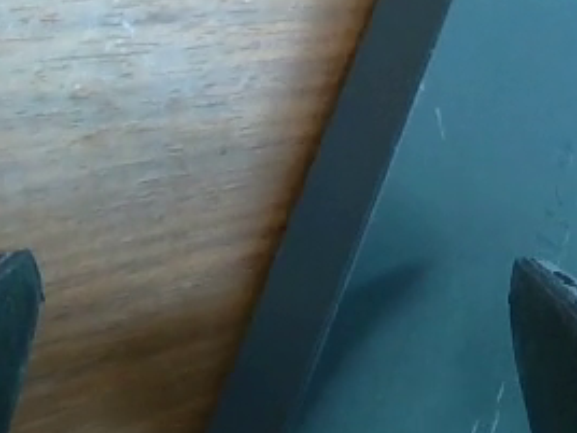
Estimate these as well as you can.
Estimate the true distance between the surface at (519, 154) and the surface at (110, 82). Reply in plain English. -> Between the surface at (519, 154) and the surface at (110, 82), the distance is 0.09 meters.
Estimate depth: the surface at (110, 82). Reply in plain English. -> The surface at (110, 82) sits 0.16 meters from the camera.
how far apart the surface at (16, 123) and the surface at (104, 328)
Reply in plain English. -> The actual distance between the surface at (16, 123) and the surface at (104, 328) is close to 0.04 meters.
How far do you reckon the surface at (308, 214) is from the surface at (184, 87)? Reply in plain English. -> A straight line from the surface at (308, 214) to the surface at (184, 87) would be 0.04 meters long.
